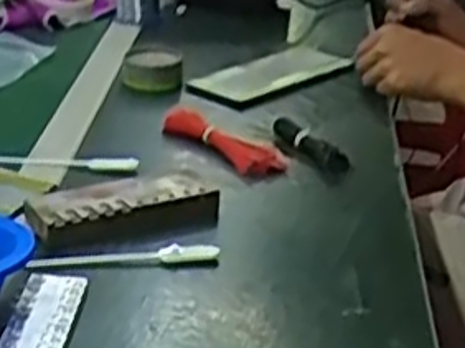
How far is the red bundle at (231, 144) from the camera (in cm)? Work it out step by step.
Edges: (164, 117), (283, 172)
Real size: about 11.5 cm
Size in pixels = sqrt((283 - 164)^2 + (172 - 117)^2) = 131 px
Focal length: about 1010 px
Distance from the camera = focal length * real size / size in pixels = 1010 * 11.5 / 131 = 88.7 cm
